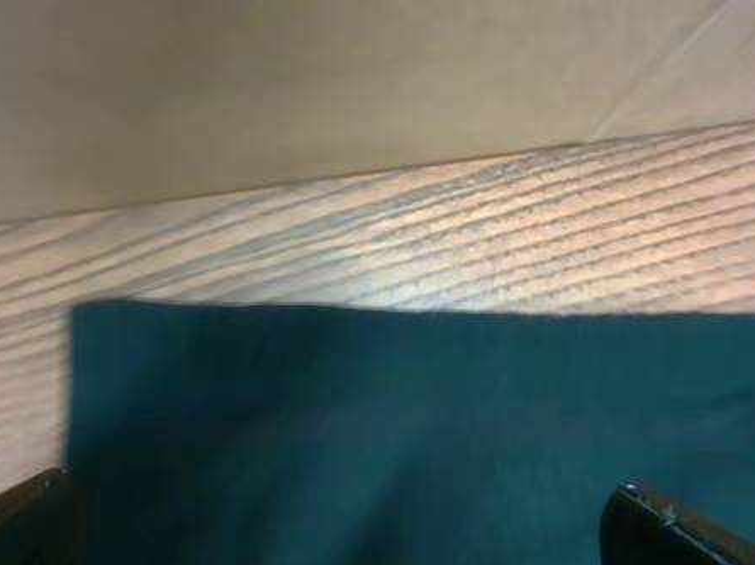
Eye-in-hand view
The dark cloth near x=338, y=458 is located 10.2 cm from the end effector's fingertips.
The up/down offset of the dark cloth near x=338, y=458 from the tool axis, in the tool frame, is 6.2 cm down.
